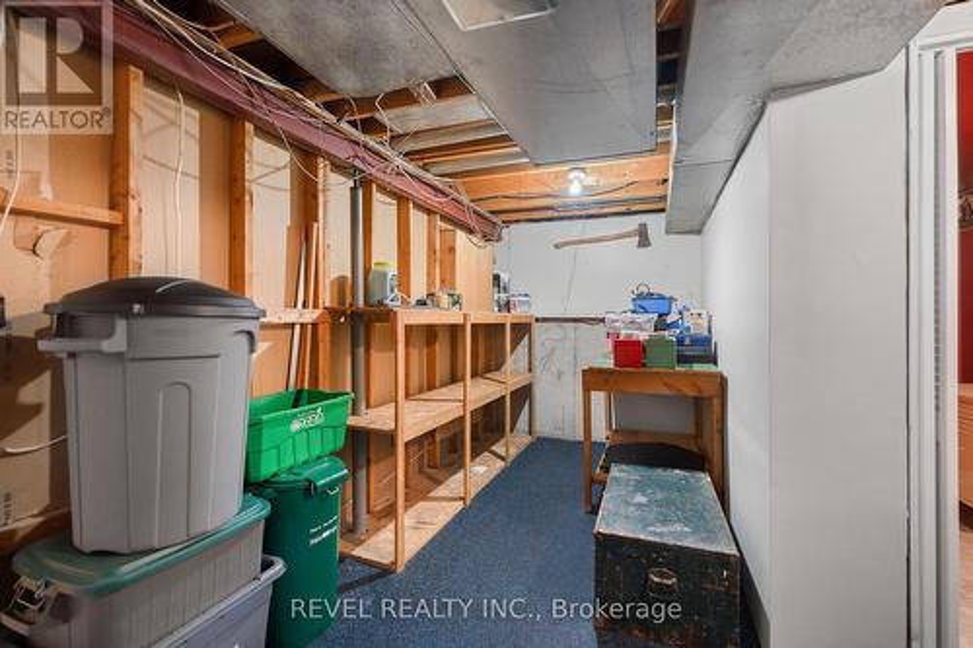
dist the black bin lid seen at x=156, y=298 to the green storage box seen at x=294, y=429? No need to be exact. Roughly 0.7 m.
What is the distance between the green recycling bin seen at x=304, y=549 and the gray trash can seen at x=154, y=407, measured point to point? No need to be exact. Just about 0.7 m.
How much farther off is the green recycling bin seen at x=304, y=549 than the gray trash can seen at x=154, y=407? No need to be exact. 0.5 m.
